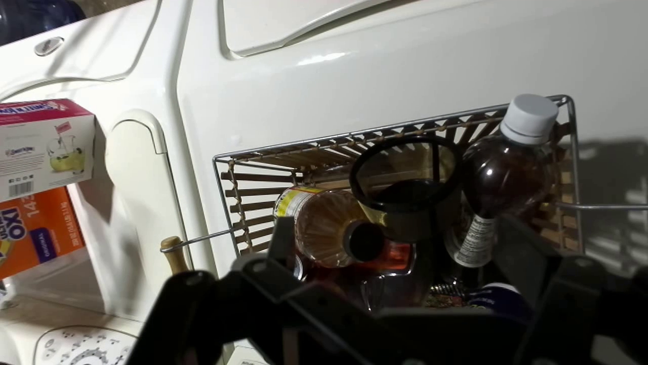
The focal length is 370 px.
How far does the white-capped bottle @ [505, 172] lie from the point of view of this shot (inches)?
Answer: Approximately 10.5in.
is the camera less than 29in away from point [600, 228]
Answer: Yes.
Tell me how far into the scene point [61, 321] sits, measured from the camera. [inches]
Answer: Approximately 29.7in.
